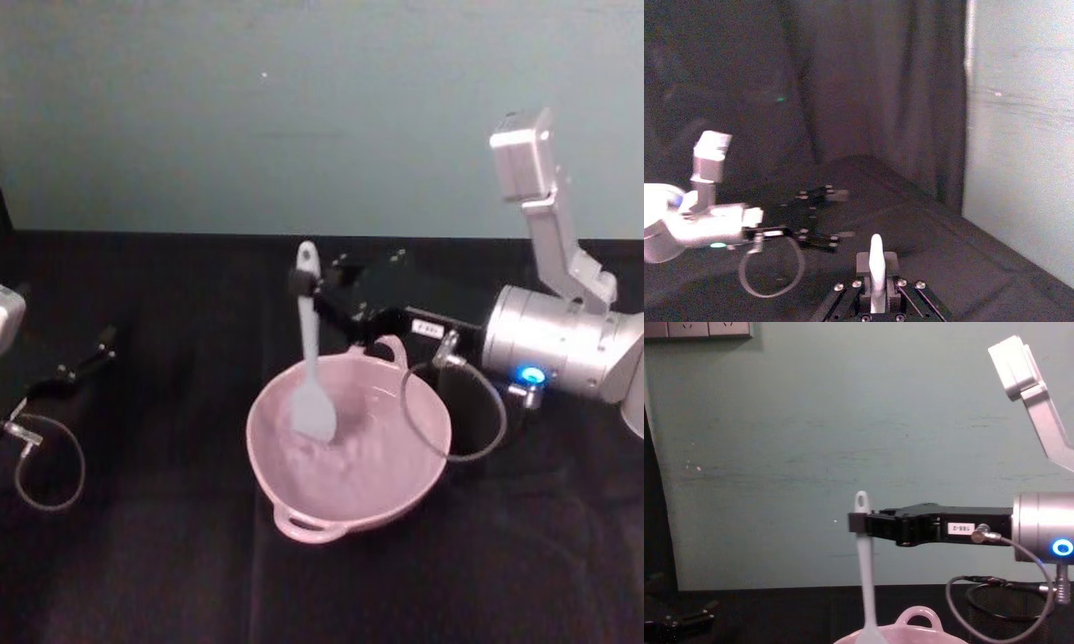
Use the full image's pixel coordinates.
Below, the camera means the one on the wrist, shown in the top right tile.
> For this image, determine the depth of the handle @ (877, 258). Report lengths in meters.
0.144
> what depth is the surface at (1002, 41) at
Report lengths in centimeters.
67.4
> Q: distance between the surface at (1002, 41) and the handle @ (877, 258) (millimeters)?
735
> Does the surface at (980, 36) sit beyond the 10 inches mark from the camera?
Yes
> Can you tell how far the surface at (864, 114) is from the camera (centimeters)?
84.1
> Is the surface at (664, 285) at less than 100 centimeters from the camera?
Yes
